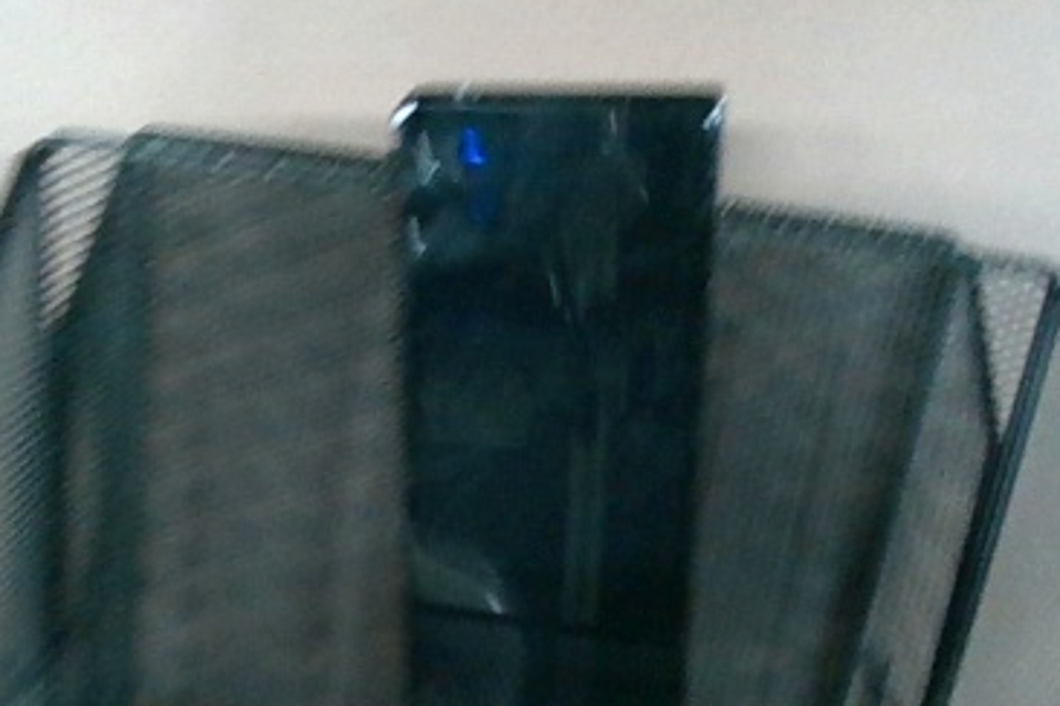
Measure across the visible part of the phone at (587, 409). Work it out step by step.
True span: about 7.0 cm
Edges: (406, 408), (696, 411)
Span in the image = sqrt((696 - 406)^2 + (411 - 408)^2) = 290 px
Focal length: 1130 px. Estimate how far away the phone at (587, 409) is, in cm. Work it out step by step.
Distance = focal length * true span / span in the image = 1130 * 7.0 / 290 = 27.3 cm
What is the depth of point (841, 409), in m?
0.34
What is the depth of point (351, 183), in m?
0.32
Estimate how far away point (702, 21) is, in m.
0.31
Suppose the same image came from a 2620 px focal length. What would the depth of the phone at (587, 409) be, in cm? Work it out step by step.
Distance = focal length * true span / span in the image = 2620 * 7.0 / 290 = 63.2 cm
